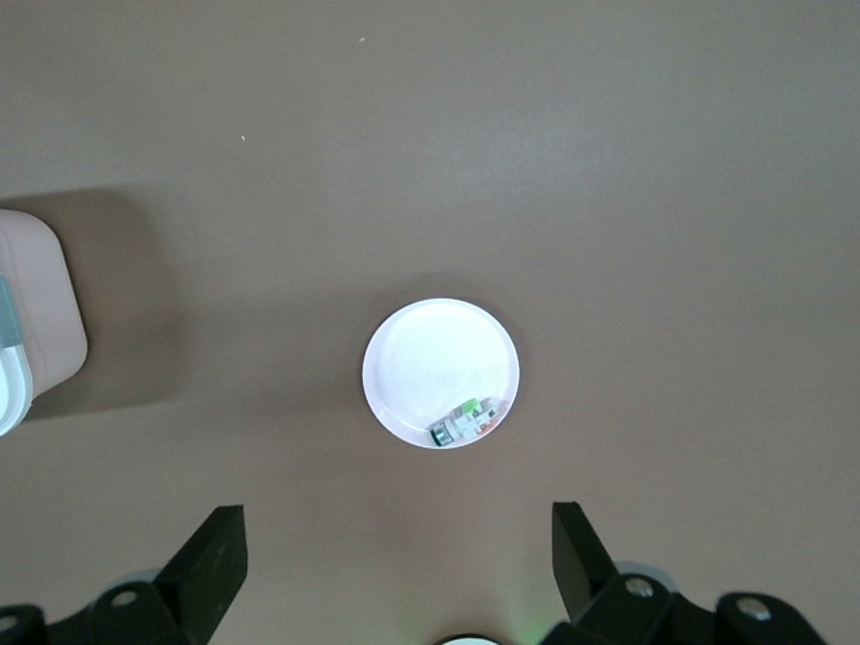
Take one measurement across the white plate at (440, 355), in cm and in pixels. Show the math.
Physical span ≈ 18.5 cm
Edges: (363, 373), (519, 373)
Apparent span = 519 - 363 = 156 px
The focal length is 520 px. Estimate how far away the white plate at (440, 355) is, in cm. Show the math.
Depth = focal length × physical span / apparent span = 520 × 18.5 / 156 = 61.7 cm
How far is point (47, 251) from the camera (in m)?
0.557
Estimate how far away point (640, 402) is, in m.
0.641
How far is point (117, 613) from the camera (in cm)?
9.9
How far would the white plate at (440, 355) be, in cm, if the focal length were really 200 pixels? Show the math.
Depth = focal length × physical span / apparent span = 200 × 18.5 / 156 = 23.7 cm
